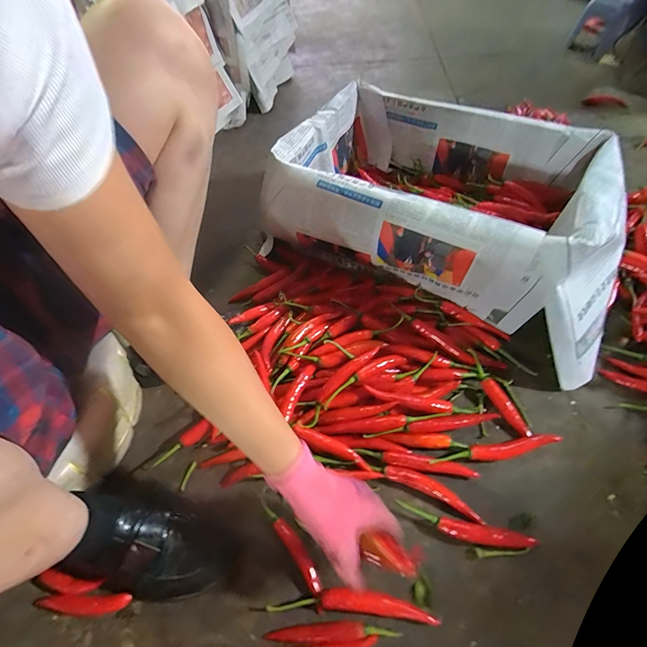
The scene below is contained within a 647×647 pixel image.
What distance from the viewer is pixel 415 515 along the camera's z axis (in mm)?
448

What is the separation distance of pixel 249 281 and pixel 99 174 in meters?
0.543

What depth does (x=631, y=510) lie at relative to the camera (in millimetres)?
443

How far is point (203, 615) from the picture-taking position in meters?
0.408

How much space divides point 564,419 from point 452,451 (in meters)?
0.178

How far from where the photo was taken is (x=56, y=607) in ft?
1.353

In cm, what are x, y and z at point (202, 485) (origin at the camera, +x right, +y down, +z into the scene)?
(-17.0, 22.7, 49.8)

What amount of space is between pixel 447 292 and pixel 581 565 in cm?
38.7

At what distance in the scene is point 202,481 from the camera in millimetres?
501

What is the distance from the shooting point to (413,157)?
0.712m

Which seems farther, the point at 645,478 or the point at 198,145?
the point at 645,478

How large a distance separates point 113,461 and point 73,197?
42.3 centimetres

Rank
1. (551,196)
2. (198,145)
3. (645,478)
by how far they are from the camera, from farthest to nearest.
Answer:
(551,196) → (645,478) → (198,145)

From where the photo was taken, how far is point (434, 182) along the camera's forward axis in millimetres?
693

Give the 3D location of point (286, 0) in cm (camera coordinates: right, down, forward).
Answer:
(-12.3, -105.9, 116.1)

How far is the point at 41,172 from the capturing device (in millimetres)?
183

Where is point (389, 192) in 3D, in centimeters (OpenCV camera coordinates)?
(9.0, -18.1, 48.6)

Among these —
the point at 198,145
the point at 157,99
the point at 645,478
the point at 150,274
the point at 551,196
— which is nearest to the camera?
the point at 150,274

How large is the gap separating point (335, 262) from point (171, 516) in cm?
48.4

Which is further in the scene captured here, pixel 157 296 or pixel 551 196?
pixel 551 196

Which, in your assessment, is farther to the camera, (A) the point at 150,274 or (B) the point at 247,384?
(B) the point at 247,384

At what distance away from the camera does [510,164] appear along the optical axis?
0.628 meters

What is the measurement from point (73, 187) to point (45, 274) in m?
0.212
